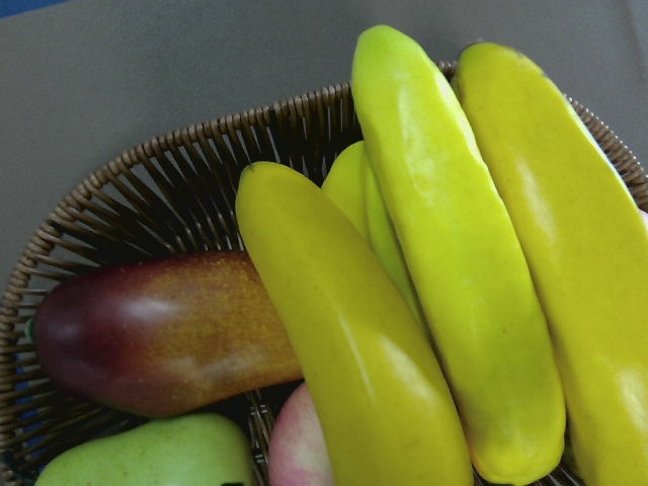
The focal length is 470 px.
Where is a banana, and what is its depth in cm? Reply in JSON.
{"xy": [386, 409], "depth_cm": 13.6}
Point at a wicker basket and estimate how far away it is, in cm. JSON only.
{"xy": [158, 201], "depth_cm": 21.6}
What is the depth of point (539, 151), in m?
0.143
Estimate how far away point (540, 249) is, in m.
0.141
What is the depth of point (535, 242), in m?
0.141
